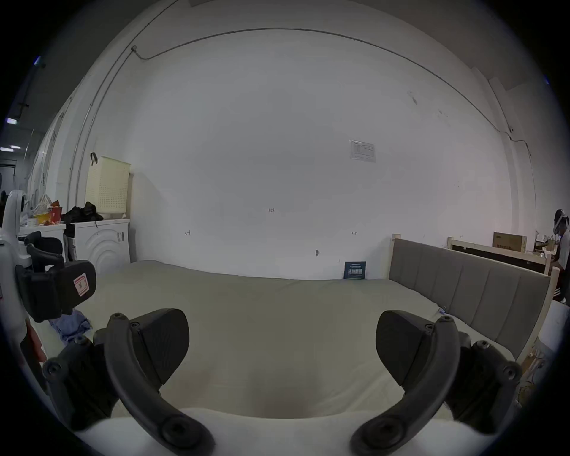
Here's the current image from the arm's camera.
(1) Checking: how far is the surface at column 218, row 121 from my camera right now, in m?
Solution: About 1.109 m.
(2) How far does the surface at column 306, row 169 lie from the point of view of this shot, in m?
Solution: About 1.139 m.
(3) What's the z-distance of the surface at column 241, row 97 from the camera, in m?
Solution: About 1.097 m.
(4) Estimate depth: the surface at column 332, row 191. Measure in m.
Solution: About 1.148 m.
(5) Give me the depth of the surface at column 334, row 234. Measure in m.
Solution: About 1.164 m.
